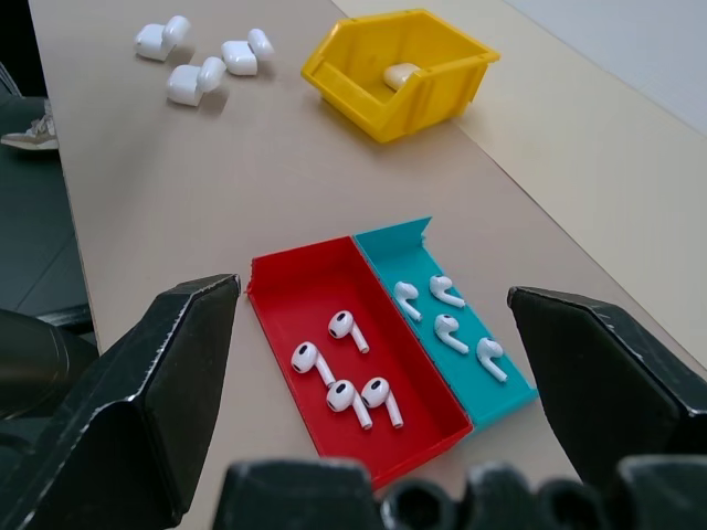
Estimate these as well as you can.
the earbuds near [341, 385] vs the loose cases near [186, 85] nearer	The earbuds.
the earbuds near [341, 385] to the loose cases near [186, 85] straight line	31.0 centimeters.
far object the point at [444, 453] vs the bin near [387, 105]	The bin near [387, 105].
nearer to lens (the point at [360, 395] / the point at [165, 81])	The point at [360, 395].
deeper of the point at [305, 172] and the point at [248, 62]	The point at [248, 62].
